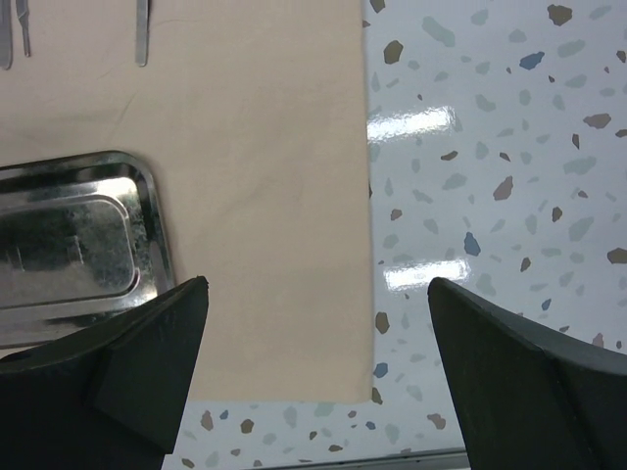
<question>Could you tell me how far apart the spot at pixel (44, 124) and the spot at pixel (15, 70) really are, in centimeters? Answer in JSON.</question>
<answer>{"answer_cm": 5.0}</answer>
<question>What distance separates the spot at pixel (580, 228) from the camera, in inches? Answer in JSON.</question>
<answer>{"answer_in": 12.7}</answer>
